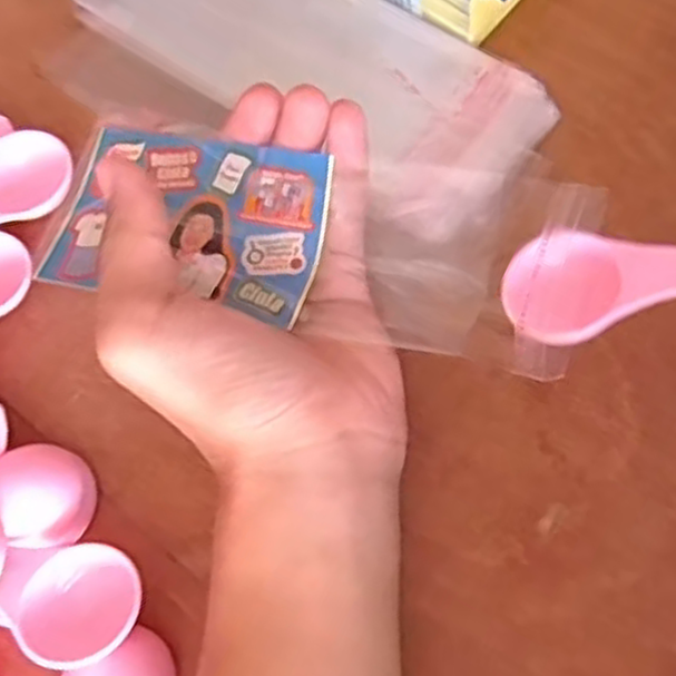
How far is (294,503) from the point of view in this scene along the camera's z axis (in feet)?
0.738

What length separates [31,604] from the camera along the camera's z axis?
262 millimetres

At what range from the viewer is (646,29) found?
32.4 centimetres

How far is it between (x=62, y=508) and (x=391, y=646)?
0.119m

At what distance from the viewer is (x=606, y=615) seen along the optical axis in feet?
0.814

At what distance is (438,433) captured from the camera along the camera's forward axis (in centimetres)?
28.2

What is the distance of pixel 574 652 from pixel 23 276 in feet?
0.765

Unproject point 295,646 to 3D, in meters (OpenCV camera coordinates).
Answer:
(-0.010, 0.080, 0.212)

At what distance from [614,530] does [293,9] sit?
0.245 meters

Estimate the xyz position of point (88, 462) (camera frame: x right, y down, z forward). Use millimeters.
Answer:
(-84, 44, 300)

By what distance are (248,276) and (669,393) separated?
150mm

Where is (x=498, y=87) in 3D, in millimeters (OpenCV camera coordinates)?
(65, -99, 317)

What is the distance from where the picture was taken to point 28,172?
13.03 inches

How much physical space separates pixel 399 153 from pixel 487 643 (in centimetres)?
18.1

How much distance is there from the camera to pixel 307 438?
0.750 feet

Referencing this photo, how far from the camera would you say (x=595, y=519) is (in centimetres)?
26.1

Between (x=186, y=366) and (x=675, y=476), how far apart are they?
0.536 ft

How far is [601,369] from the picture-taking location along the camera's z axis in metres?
0.278
